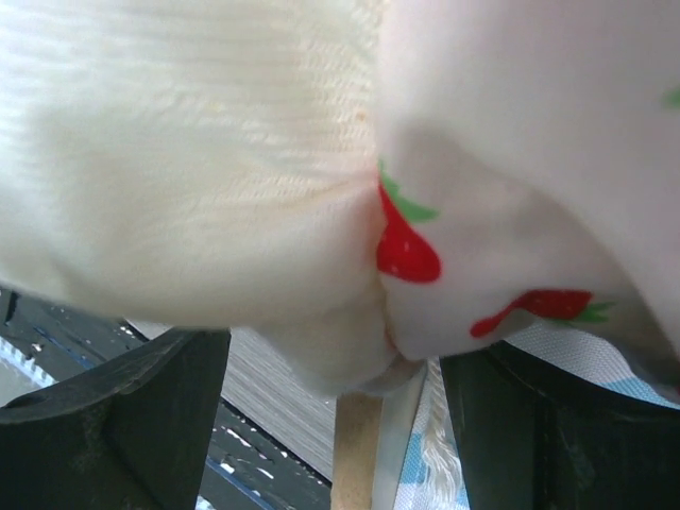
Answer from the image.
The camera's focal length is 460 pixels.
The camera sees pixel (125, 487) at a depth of 3.1 inches.
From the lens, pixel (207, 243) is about 2.4 inches away.
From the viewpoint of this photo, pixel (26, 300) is 13.6 inches away.
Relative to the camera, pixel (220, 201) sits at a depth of 2.4 inches.
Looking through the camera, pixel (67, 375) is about 14.3 inches away.
